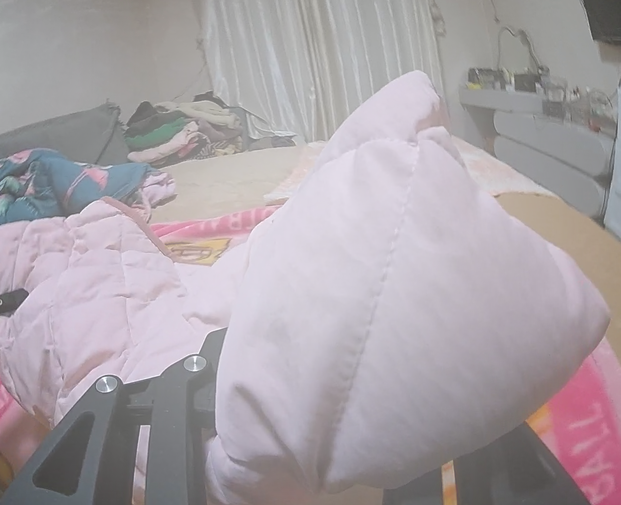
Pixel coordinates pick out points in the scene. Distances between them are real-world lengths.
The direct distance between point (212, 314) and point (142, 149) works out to 2.25m.
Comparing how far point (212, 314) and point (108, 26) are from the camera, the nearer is point (212, 314).
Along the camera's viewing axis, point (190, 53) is 2.27m out.
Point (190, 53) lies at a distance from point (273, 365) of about 3.19m.
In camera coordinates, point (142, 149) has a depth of 1.86m.
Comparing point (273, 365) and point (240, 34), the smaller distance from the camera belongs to point (273, 365).
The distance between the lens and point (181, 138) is 1.85m.
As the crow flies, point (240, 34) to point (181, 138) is 1.25m.
